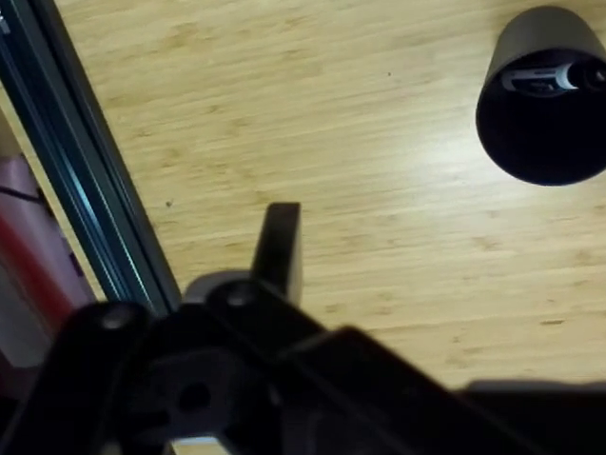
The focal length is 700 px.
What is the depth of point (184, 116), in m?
0.592
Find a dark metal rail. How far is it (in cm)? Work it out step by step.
Pixel: (53, 112)
Edges: (28, 135), (97, 103)
Apparent size = √((97 - 28)² + (135 - 103)²) = 76 px
True size ≈ 6.1 cm
Depth = focal length · true size / apparent size = 700 · 6.1 / 76 = 56.2 cm
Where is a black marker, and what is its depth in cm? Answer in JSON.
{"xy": [542, 82], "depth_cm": 44.7}
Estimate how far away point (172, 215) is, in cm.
64.2
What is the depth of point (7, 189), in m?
0.876
